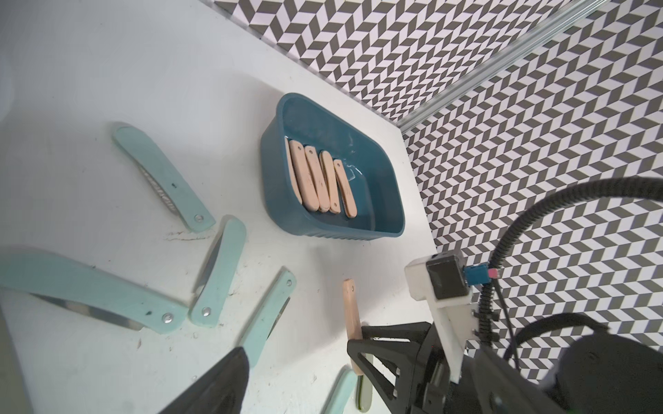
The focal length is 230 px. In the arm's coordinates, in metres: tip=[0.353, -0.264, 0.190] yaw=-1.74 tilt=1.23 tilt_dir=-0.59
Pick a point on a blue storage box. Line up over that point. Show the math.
Blue storage box: at (302, 121)
Where the gripper would land: (196, 364)
Error right in the image ≈ 0.030 m
Error up in the image ≈ 0.280 m
Image right, in the arm's axes = (cos(yaw), sin(yaw)) = (cos(-1.74), sin(-1.74)) = (-0.168, -0.986)
Image up, in the arm's axes = (-sin(yaw), cos(yaw)) = (0.986, -0.168)
Move = error right × image right + error up × image up = 0.030 × (-0.168, -0.986) + 0.280 × (0.986, -0.168) = (0.271, -0.077) m
Goal = tip + move = (0.353, -0.264) + (0.271, -0.077) = (0.624, -0.341) m
Length of the move = √(0.271² + (-0.077)²) = 0.282 m
Lined up before the move (within 0.02 m)? 0.282 ≥ 0.02, so no
